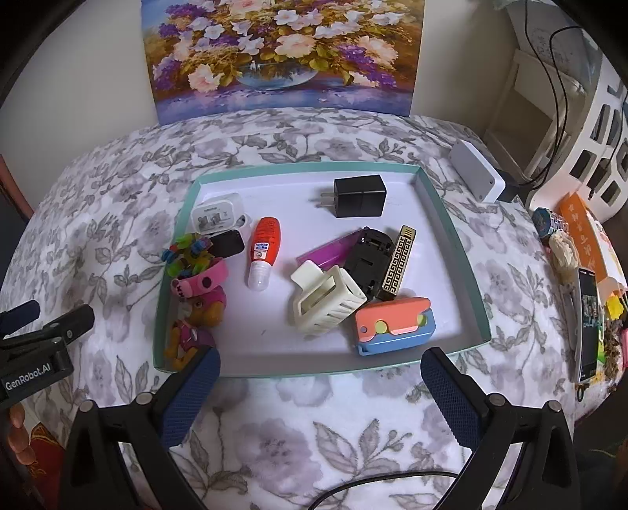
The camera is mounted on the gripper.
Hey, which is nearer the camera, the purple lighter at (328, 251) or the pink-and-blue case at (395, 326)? the pink-and-blue case
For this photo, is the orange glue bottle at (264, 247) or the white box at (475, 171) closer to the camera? the orange glue bottle
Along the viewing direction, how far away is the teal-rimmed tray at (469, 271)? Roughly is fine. roughly 20 cm
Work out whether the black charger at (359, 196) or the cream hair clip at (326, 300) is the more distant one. the black charger
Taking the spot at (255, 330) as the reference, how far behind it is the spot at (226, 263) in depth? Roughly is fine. roughly 3 cm
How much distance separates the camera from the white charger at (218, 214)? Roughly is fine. roughly 19 cm
